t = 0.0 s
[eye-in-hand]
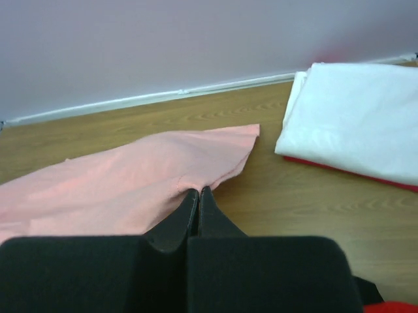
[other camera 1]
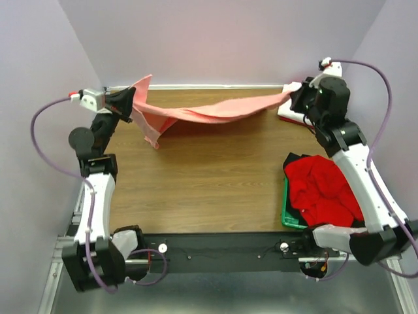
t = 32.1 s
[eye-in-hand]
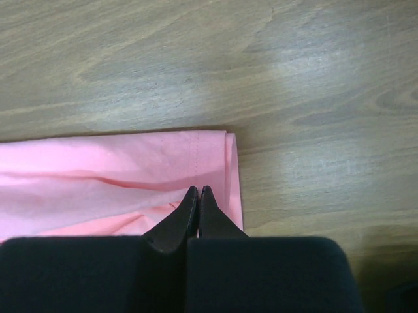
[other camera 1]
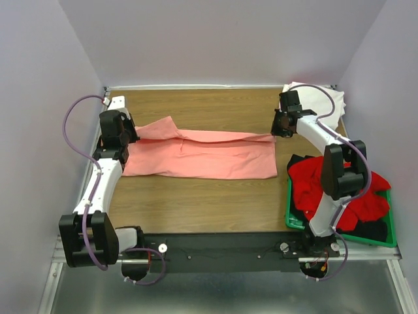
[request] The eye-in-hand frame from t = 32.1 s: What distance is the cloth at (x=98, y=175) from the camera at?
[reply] 8.7 inches.
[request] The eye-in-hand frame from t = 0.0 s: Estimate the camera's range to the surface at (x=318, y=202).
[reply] 18.1 inches.
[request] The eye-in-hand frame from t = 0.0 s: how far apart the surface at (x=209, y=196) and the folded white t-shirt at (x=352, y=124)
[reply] 16.1 inches.
